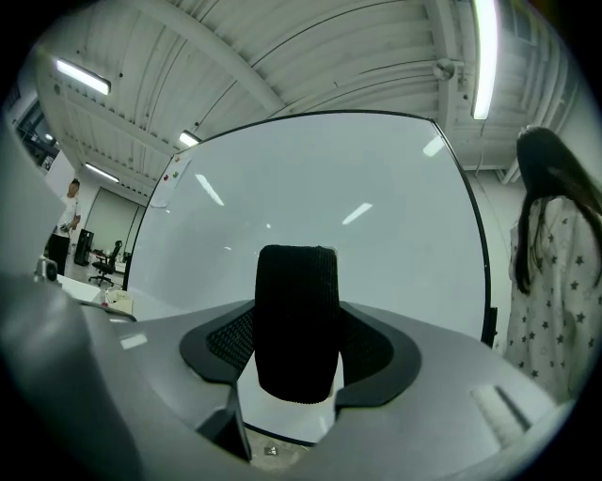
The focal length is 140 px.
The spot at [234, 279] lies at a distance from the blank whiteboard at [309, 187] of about 23.6 cm.
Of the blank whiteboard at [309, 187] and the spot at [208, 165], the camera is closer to the blank whiteboard at [309, 187].
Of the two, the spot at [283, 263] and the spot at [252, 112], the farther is the spot at [252, 112].
